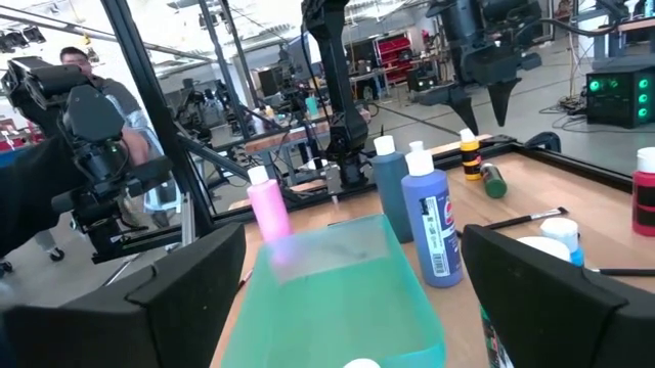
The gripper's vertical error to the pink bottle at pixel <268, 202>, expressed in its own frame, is 0.155 meters down.
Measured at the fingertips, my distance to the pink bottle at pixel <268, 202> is 0.415 meters.
